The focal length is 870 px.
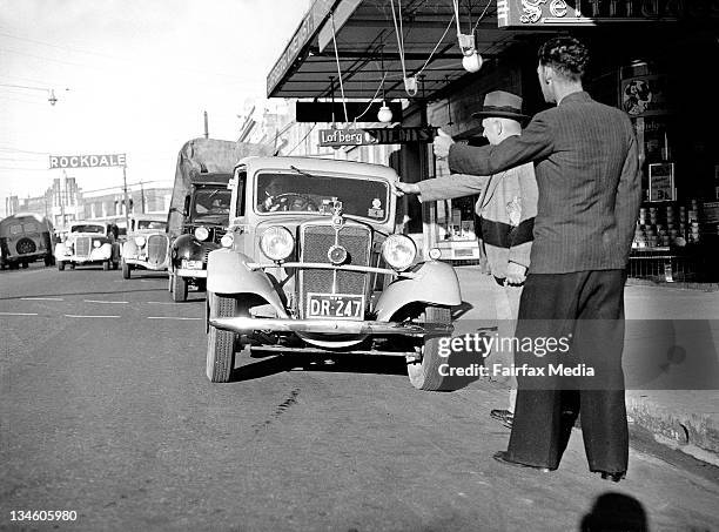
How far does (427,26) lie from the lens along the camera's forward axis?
635 inches

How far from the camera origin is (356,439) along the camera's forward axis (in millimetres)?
5023

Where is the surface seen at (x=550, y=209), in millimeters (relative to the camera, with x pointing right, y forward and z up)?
(895, 4078, 264)

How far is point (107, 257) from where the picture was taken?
1267 inches

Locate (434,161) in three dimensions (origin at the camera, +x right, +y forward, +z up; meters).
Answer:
(2.16, 25.20, 3.03)

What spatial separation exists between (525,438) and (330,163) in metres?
4.65

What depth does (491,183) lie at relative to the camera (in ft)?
18.1

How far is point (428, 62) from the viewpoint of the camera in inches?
753

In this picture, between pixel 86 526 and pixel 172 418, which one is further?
pixel 172 418

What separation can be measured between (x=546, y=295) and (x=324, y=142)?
16.3m

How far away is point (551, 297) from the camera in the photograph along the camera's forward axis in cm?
407

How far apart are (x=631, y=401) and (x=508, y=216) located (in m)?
1.56

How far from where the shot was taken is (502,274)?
5.43 m

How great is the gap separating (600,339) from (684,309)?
276 inches

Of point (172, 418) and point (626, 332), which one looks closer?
point (172, 418)

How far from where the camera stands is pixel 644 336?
8.58 metres

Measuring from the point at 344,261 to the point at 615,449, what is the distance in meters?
3.28

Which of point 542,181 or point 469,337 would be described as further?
point 469,337

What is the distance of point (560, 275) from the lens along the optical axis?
13.3 ft

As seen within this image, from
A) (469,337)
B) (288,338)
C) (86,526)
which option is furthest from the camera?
(469,337)

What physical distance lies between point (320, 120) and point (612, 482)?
20.6 metres

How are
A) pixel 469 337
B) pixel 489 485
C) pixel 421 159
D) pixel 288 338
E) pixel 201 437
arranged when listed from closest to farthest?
pixel 489 485
pixel 201 437
pixel 288 338
pixel 469 337
pixel 421 159

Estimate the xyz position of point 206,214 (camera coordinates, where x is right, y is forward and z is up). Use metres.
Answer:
(-3.06, 17.39, 1.03)
